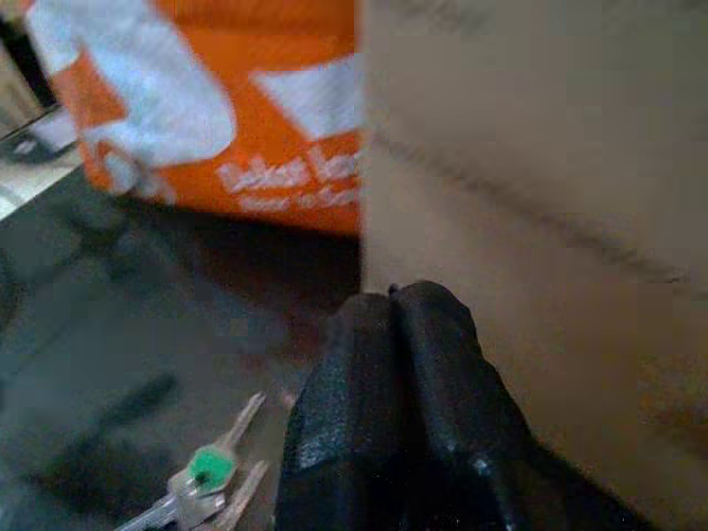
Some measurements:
The spot at x=697, y=301 is how far from the camera? Use a full sentence. The estimated depth of the spot at x=697, y=301 from the camera is 111 mm.
What distance is the keys @ x=205, y=478 from the camera at? Use a full sentence. The range from the camera to the keys @ x=205, y=478 is 197 mm.
does the camera sit more than 130 mm from the spot at x=332, y=200
(yes/no) yes
Figure out whether the spot at x=437, y=363 or the spot at x=368, y=143 is nearer the camera. Use a full sentence. In the comparison between the spot at x=368, y=143 and the spot at x=437, y=363, the closer to the camera is the spot at x=437, y=363.
The spot at x=20, y=377 or the spot at x=53, y=170, farther from camera? Use a full sentence. As for the spot at x=20, y=377 and the spot at x=53, y=170, the farther away is the spot at x=53, y=170.
I want to know how far the spot at x=226, y=123 is from the camera. Use a full sentence. Along the camera's viewing axis, the spot at x=226, y=123 is 222 mm out.
In the actual world, the spot at x=226, y=123 is how far from the keys @ x=205, y=478? Use a full sentence. The straight-line distance between the spot at x=226, y=123 and the keys @ x=205, y=478 is 167 mm.
